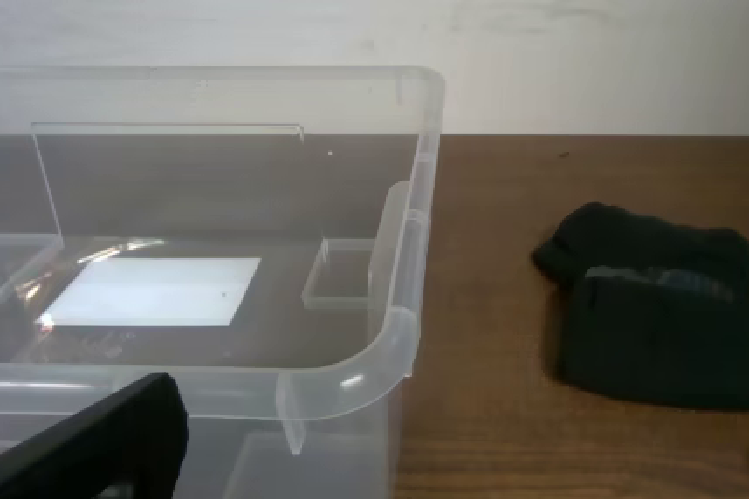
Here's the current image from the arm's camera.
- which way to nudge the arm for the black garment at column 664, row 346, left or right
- right
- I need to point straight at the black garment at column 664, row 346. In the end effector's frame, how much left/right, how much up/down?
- right: 4.5 in; down: 5.1 in
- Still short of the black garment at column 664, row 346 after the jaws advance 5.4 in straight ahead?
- yes
